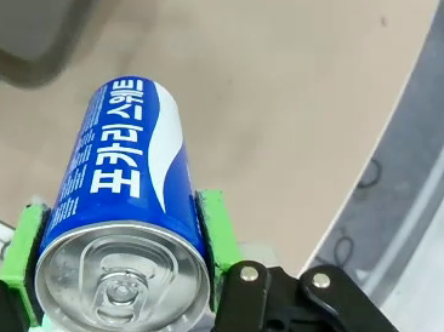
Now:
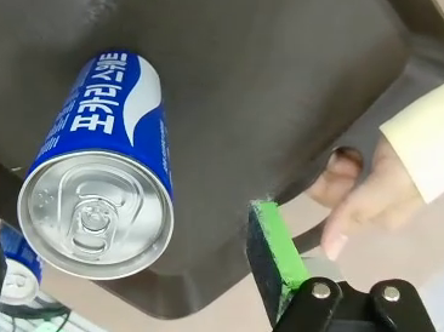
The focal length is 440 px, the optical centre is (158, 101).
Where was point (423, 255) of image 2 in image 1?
[360, 91]
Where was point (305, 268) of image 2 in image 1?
on the gripper
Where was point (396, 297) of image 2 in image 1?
on the gripper
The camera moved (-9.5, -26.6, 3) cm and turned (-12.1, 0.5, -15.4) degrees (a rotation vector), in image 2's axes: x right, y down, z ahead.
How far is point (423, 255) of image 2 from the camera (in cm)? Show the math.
In image 1: (360, 91)
Lens distortion: too large to triangulate
Estimated depth ≈ 50.5 cm
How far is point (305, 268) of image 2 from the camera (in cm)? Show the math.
In image 1: it moves with the camera, so can't triangulate
Estimated depth ≈ 10.3 cm
